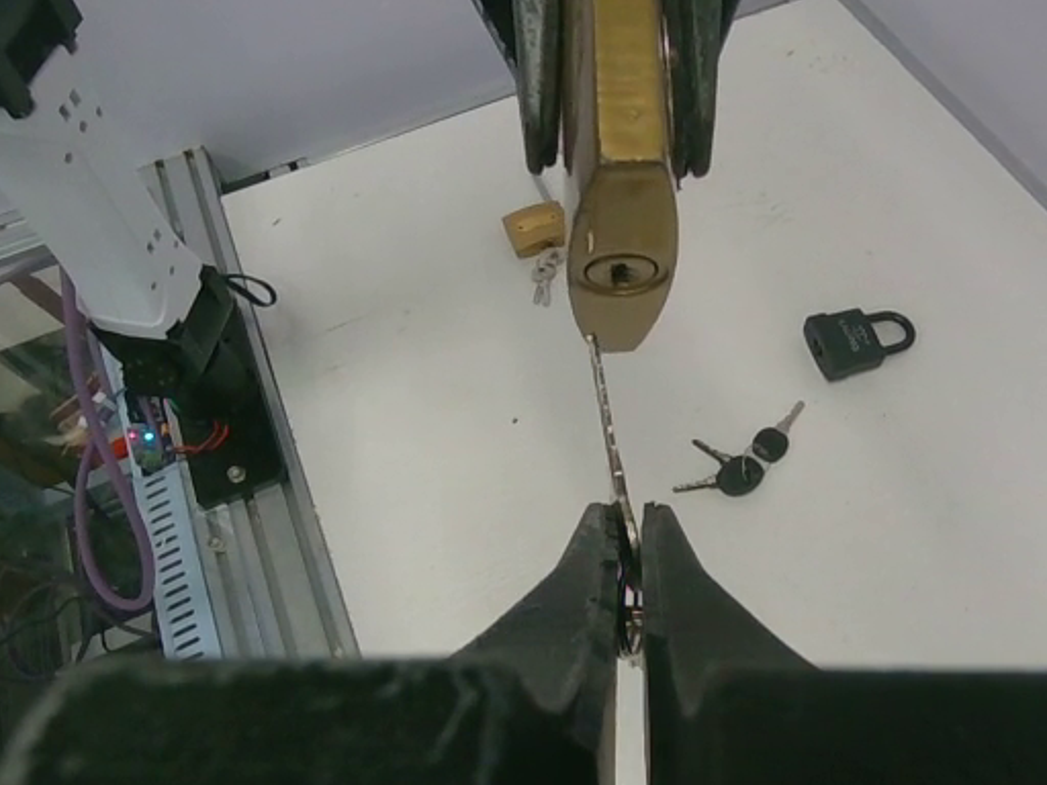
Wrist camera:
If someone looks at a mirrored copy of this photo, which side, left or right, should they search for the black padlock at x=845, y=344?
left
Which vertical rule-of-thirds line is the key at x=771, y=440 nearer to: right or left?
right
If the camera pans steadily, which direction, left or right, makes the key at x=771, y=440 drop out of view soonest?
left
